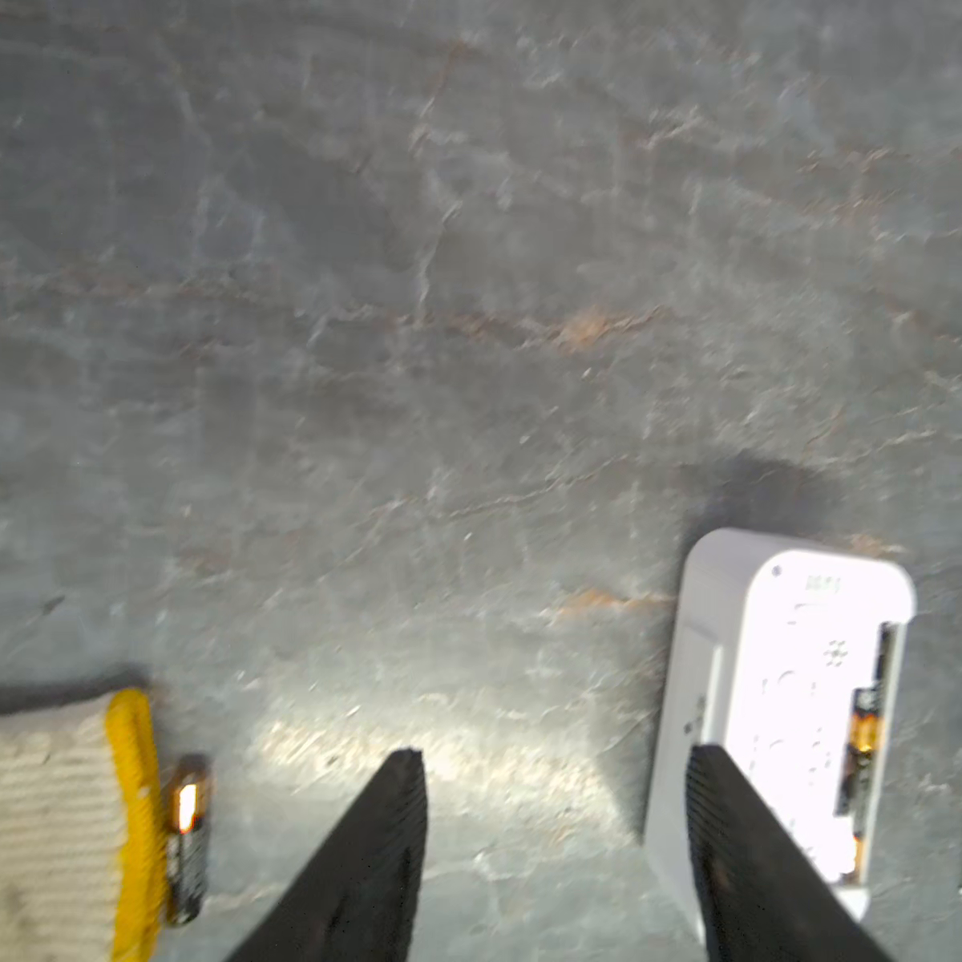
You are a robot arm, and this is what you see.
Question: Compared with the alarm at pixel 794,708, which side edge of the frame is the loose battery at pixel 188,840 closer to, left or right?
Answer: left

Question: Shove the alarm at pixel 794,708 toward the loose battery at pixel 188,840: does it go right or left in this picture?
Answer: left

